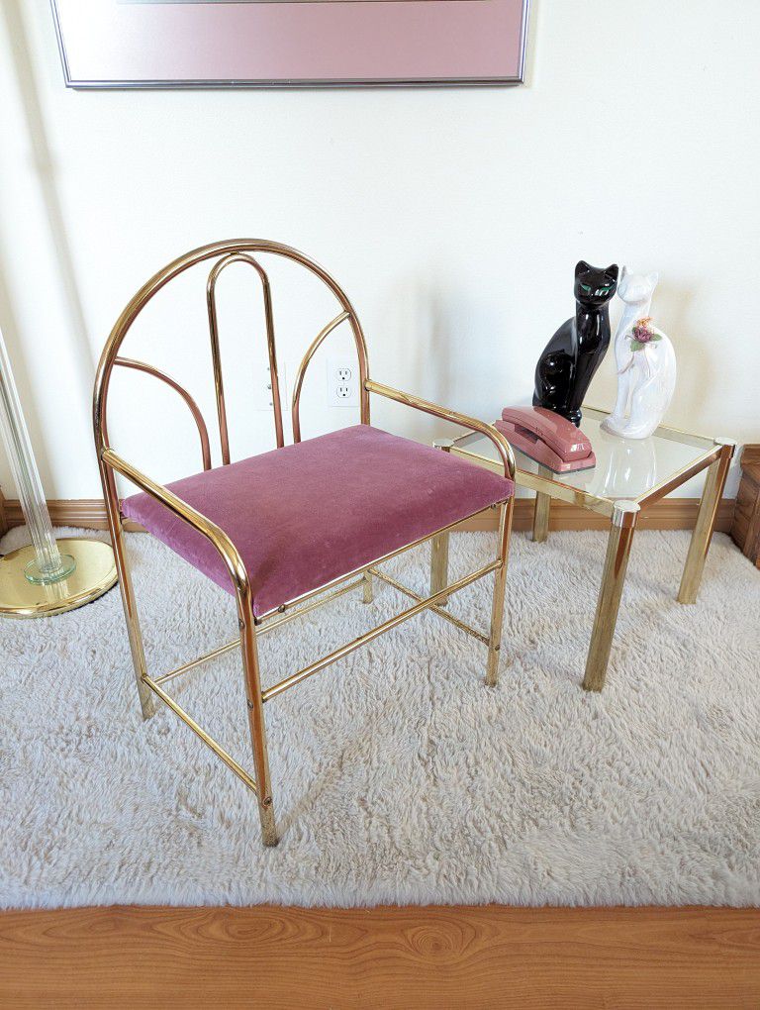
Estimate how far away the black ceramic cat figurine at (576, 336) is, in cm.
143.3
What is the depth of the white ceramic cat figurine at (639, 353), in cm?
141.7
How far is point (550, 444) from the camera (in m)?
1.35
